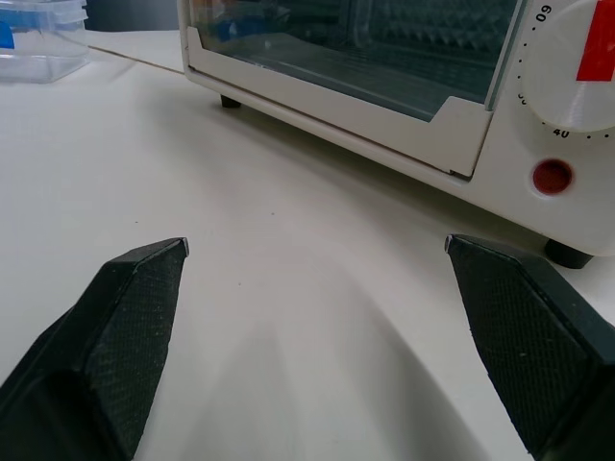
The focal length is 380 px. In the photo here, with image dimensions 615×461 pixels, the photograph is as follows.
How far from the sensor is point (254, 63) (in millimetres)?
262

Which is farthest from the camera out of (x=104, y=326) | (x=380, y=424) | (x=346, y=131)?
(x=346, y=131)

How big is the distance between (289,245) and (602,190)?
0.12 metres

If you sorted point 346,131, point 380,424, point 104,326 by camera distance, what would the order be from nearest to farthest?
point 104,326
point 380,424
point 346,131

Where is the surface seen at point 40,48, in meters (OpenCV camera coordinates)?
(-0.252, -0.175, 0.363)

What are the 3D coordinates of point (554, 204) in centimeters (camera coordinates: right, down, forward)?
(10.1, -1.0, 14.9)

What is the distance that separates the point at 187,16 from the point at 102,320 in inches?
11.99

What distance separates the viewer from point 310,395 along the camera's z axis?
110 millimetres

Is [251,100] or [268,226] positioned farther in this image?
[251,100]

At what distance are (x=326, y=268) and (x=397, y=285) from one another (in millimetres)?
30

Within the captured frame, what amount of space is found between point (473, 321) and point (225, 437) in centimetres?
6.9

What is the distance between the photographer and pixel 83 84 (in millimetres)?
406

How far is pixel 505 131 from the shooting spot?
151 mm

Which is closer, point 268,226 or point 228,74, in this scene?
point 268,226

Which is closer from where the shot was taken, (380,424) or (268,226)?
(380,424)

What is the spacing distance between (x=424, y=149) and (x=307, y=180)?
2.98 inches

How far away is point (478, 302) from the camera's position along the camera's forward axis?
0.284ft

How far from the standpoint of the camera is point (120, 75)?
442 mm

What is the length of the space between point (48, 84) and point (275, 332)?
413mm

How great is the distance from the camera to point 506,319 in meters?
0.07

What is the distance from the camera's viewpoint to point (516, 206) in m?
0.16

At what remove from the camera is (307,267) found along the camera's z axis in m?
0.16

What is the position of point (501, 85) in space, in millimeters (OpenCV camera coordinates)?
(80, -58, 151)
